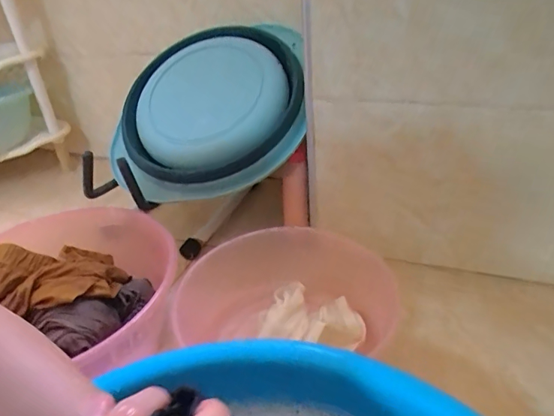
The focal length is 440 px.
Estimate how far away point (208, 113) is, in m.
0.742
